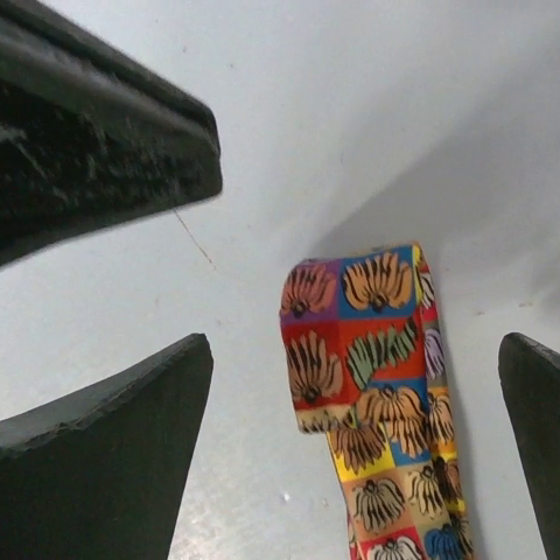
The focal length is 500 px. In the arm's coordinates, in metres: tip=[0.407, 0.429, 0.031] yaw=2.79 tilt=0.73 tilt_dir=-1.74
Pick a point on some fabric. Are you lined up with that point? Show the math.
Fabric: pixel (362, 338)
Where the gripper would land, going straight down: (351, 341)
Gap right in the picture ~ 0.006 m
Gap up in the picture ~ 0.006 m
Picture right, in the arm's axes = (cos(yaw), sin(yaw)) = (cos(2.79), sin(2.79)) = (-0.939, 0.344)
Picture up, in the arm's axes = (-sin(yaw), cos(yaw)) = (-0.344, -0.939)
Move = gap right * picture right + gap up * picture up = 0.006 * (-0.939, 0.344) + 0.006 * (-0.344, -0.939) = (-0.008, -0.004) m
Target = tip + move = (0.407, 0.429) + (-0.008, -0.004) = (0.399, 0.425) m
Length of the move = sqrt((-0.008)**2 + (-0.004)**2) = 0.009 m
Lined up (within 0.02 m)? 0.009 < 0.02, so yes
